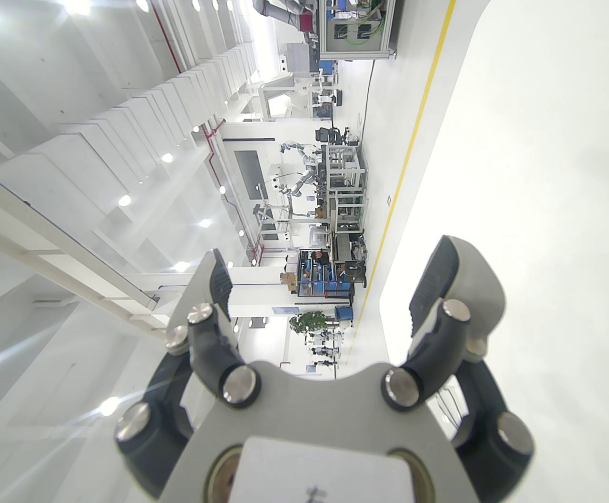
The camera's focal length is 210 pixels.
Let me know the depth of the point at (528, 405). 266 mm
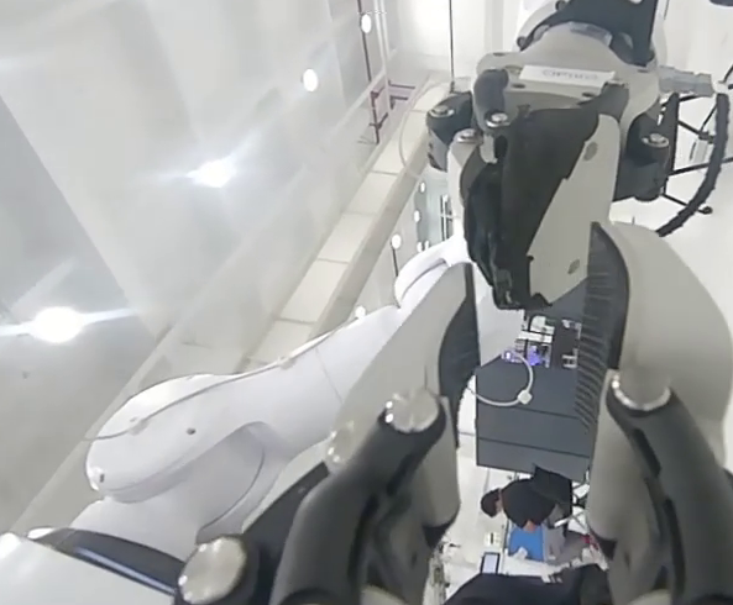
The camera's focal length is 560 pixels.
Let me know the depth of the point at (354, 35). 6519 mm
